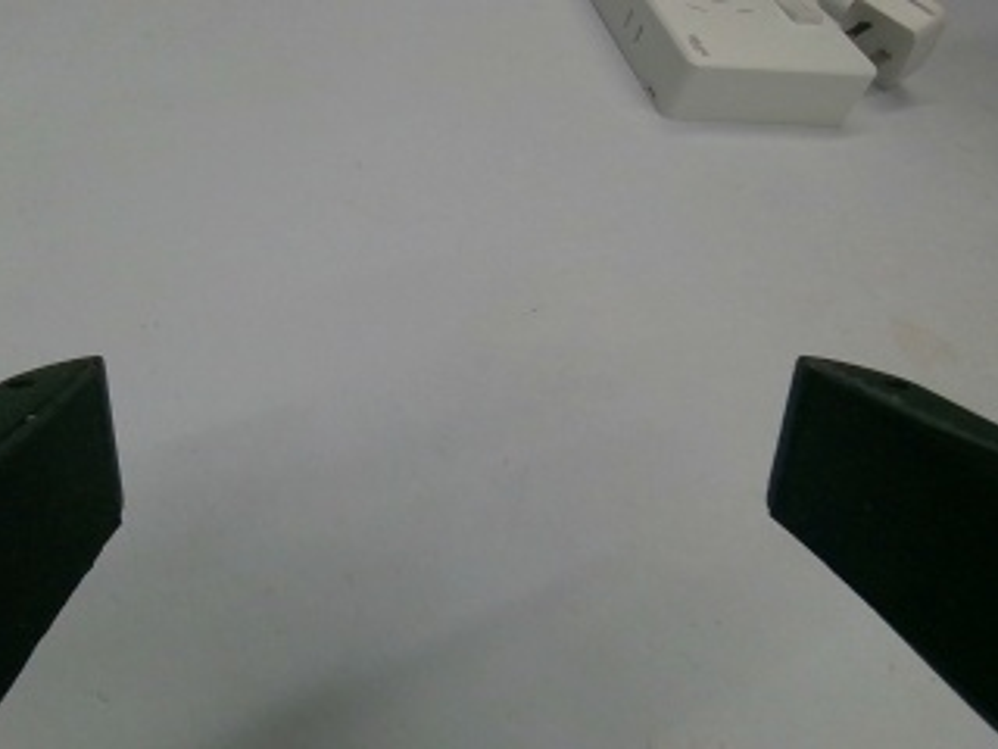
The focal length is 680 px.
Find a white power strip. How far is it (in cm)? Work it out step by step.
Position in the image: (740, 60)
Edge pixels: (631, 62), (871, 62)
Size in pixels = 871 - 631 = 240 px
Physical size ≈ 9.6 cm
Distance from the camera = focal length · physical size / size in pixels = 680 · 9.6 / 240 = 27.2 cm
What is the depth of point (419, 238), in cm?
21.2
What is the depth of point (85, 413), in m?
0.08
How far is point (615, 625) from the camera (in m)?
0.15
